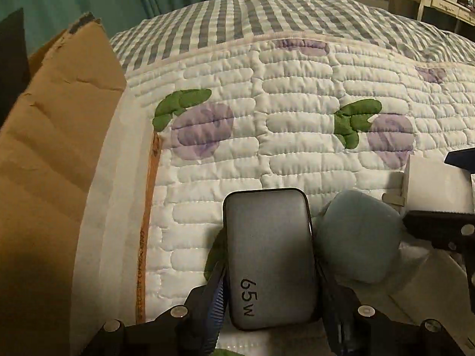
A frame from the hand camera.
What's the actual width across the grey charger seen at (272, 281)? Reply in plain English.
I'd say 3.9 centimetres.
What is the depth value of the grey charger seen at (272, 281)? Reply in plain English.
9.7 centimetres.
